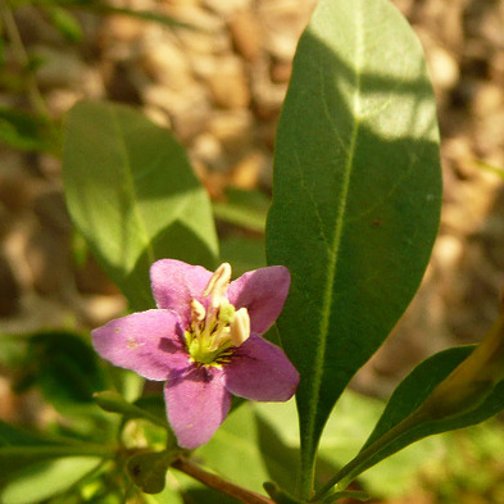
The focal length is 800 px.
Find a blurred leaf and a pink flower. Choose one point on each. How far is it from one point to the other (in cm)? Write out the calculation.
Blurred leaf: at (132, 196), depth ≈ 8.7 cm
Pink flower: at (205, 344), depth ≈ 7.0 cm
Gap in the image plane ≈ 1.7 cm
Depth gap = 8.7 − 7.0 = 1.7 cm
Straight-line distance = √(gap in the image plane² + depth gap²) = √(1.7² + 1.7²) = 2.4 cm
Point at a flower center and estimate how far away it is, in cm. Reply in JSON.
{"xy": [216, 322], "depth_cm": 7.1}
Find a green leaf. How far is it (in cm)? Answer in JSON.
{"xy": [418, 396], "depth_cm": 6.9}
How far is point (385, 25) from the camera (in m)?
0.078
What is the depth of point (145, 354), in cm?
6.6
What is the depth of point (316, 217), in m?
0.071
